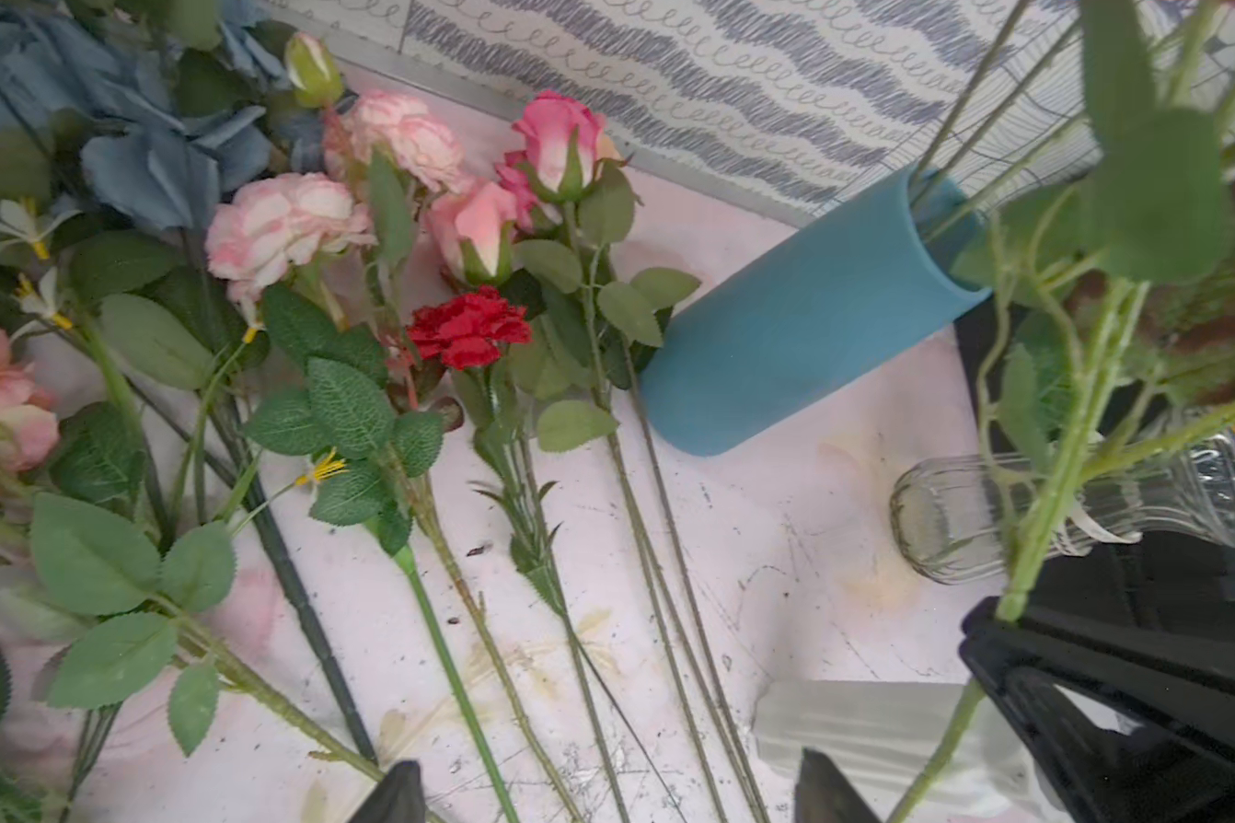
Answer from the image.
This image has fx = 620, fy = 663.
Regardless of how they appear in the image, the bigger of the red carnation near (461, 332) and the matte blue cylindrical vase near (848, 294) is the matte blue cylindrical vase.
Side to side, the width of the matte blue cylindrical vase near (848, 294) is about 0.079 m.
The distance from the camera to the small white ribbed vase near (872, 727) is 0.343 m.
